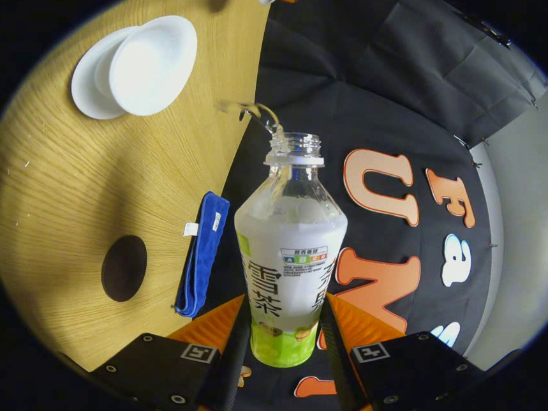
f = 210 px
How far from the camera would you say pixel (439, 214) is? Report lengths in cm.
=> 59.5
How far away from the viewer does pixel (177, 126) sit? Report lengths in cm.
=> 25.9
Is pixel (238, 219) or is pixel (392, 234) the farther one from the camera?
=> pixel (392, 234)
So is pixel (296, 62) further from the camera than 27 cm, would you say?
=> Yes.
Please give distance of pixel (238, 219) from pixel (439, 214). Report lengths in cm.
=> 81.9
Pixel (224, 234) vs pixel (257, 348): is the first one nearer the camera?
=> No.
How far are pixel (177, 126) and pixel (224, 234) from each other? Report lengths in cm.
=> 37.1
